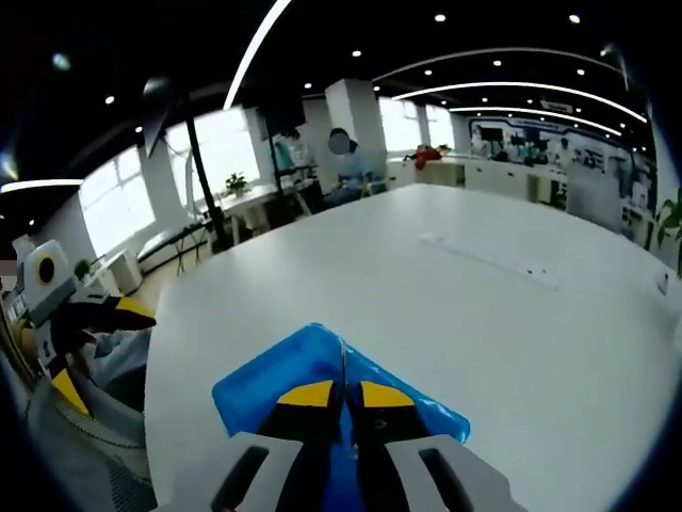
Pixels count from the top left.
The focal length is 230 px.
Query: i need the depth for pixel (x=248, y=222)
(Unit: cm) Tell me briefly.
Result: 291 cm.
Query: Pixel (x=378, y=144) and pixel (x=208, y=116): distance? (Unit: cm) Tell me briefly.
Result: roughly 319 cm
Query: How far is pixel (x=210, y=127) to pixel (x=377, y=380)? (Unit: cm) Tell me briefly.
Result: Close to 451 cm.
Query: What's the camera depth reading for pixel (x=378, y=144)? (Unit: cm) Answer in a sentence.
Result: I'd say 354 cm.
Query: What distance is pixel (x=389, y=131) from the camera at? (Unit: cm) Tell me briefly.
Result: 425 cm.
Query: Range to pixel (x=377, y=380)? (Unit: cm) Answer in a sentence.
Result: It's 15 cm away.
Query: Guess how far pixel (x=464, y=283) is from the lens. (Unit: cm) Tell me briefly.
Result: 31 cm from the camera.
